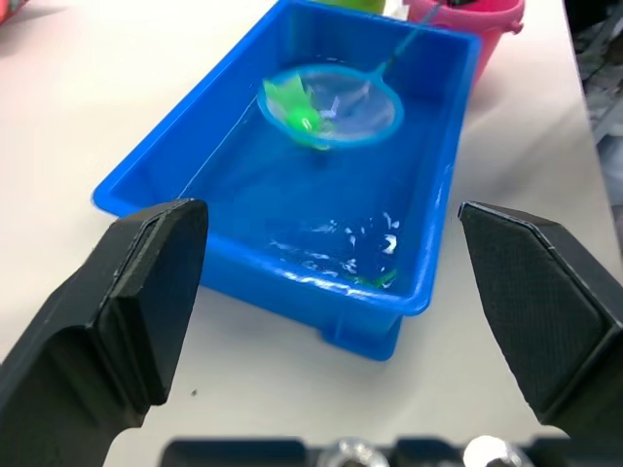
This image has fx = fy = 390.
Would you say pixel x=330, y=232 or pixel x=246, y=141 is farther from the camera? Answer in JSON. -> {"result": "pixel x=246, y=141"}
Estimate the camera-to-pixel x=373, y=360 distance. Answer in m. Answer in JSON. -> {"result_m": 0.231}
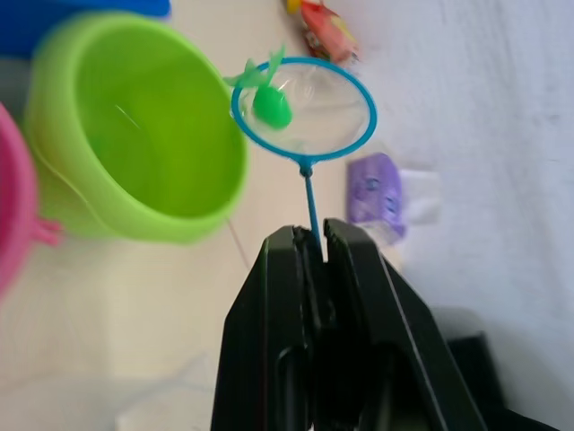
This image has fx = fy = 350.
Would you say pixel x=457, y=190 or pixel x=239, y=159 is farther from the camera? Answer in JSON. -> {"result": "pixel x=457, y=190"}
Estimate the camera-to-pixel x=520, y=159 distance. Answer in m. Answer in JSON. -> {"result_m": 0.622}
